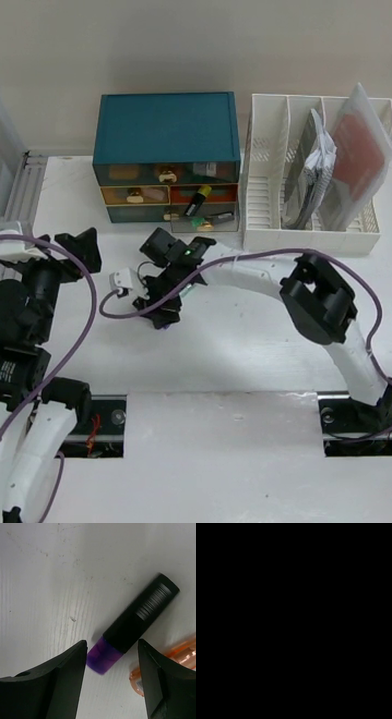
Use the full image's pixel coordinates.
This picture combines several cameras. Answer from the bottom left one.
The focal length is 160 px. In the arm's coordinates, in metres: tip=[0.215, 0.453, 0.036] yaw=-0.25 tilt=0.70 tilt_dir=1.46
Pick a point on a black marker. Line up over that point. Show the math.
Black marker: pixel (138, 620)
Where the gripper would land: (112, 642)
Offset right in the image ≈ 0.023 m
Offset up in the image ≈ 0.022 m
Image right, in the arm's axes = (cos(yaw), sin(yaw)) = (cos(-0.25), sin(-0.25)) = (0.969, -0.247)
Image up, in the arm's axes = (-sin(yaw), cos(yaw)) = (0.247, 0.969)
Move = offset right · image right + offset up · image up = 0.023 · (0.969, -0.247) + 0.022 · (0.247, 0.969) = (0.028, 0.016) m
Goal = tip + move = (0.215, 0.453) + (0.028, 0.016) = (0.243, 0.469) m
Distance to move = √(0.028² + 0.016²) = 0.032 m
Already lined up (within 0.02 m)? 0.032 ≥ 0.02, so no
